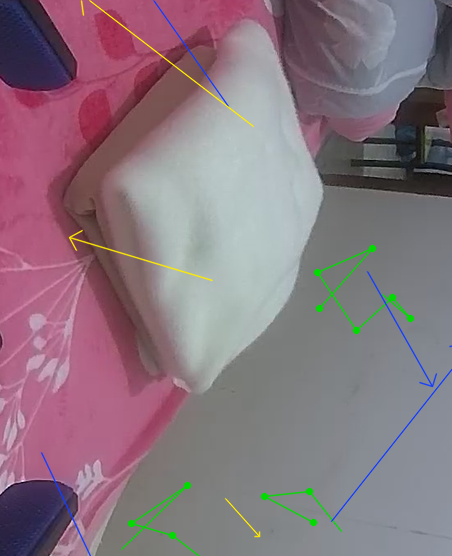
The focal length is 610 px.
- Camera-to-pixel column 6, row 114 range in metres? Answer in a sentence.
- From the lens, pixel column 6, row 114 is about 0.359 m away.
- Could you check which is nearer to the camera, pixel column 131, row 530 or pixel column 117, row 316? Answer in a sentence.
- Looking at pixel column 131, row 530 and pixel column 117, row 316, the camera sits closer to pixel column 117, row 316.
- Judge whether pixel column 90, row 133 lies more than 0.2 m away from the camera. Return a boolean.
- true
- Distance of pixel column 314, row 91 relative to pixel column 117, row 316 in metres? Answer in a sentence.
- The straight-line distance between pixel column 117, row 316 and pixel column 314, row 91 is 0.468 m.
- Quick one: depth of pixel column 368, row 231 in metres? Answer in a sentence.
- From the viewpoint of this photo, pixel column 368, row 231 is 1.857 m away.
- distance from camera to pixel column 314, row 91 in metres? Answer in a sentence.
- The camera sees pixel column 314, row 91 at a depth of 0.801 m.
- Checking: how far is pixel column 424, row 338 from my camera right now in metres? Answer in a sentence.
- By my estimate, pixel column 424, row 338 is 1.496 m from the camera.
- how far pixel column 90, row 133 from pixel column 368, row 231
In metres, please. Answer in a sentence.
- Pixel column 368, row 231 lies at a distance from pixel column 90, row 133 of about 1.509 m.
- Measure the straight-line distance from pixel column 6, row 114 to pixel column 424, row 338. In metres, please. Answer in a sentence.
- The segment joining pixel column 6, row 114 and pixel column 424, row 338 has a length of 1.328 m.
